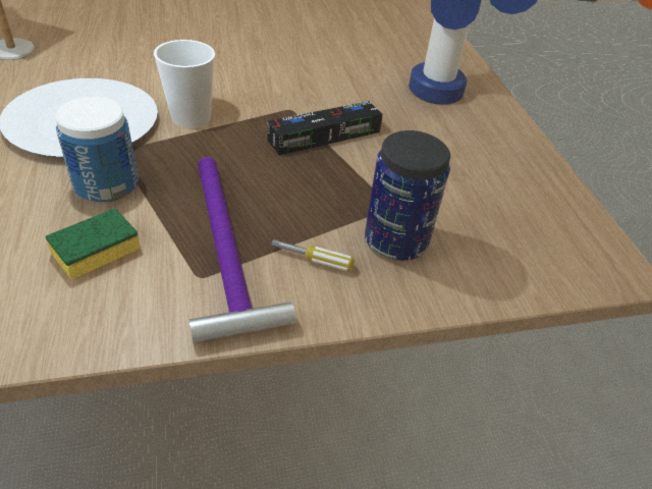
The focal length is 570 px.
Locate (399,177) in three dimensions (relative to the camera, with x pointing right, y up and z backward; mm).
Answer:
(84, 75, -644)

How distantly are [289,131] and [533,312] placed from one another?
43.3cm

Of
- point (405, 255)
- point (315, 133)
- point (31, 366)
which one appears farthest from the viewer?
point (315, 133)

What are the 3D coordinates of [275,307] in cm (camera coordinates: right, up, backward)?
(-5.5, -6.9, -62.9)

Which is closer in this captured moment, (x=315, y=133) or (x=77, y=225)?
(x=77, y=225)

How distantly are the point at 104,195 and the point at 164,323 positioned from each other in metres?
0.220

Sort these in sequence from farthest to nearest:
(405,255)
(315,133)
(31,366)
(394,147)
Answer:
1. (315,133)
2. (405,255)
3. (394,147)
4. (31,366)

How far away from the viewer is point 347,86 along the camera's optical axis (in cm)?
104.8

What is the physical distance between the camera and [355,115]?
908 mm

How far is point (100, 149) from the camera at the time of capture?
0.710 m

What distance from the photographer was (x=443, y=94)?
1.010 m

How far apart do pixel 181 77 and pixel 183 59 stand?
7.7 cm

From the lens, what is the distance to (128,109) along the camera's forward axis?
0.920m

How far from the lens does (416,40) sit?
1.216 metres

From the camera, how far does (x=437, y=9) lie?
3.028 ft

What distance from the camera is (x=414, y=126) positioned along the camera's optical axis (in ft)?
3.172

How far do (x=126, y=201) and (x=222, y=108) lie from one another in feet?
0.868

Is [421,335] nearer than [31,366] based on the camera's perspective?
No

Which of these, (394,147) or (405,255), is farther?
(405,255)

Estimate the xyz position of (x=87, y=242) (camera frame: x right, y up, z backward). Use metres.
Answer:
(-0.274, 0.002, -0.675)

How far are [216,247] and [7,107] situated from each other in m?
0.439

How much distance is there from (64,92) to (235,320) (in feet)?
1.818

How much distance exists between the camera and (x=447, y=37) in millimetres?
961
